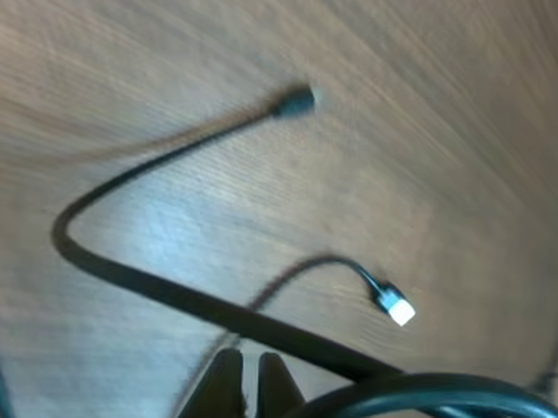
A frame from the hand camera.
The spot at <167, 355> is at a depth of 0.203 meters.
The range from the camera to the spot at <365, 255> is 0.293 meters.
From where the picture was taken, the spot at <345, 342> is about 0.297 meters away.
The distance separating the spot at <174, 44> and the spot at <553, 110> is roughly 0.409 meters.
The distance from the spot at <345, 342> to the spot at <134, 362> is 0.137 meters.
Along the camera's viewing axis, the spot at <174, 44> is 0.177 meters out.
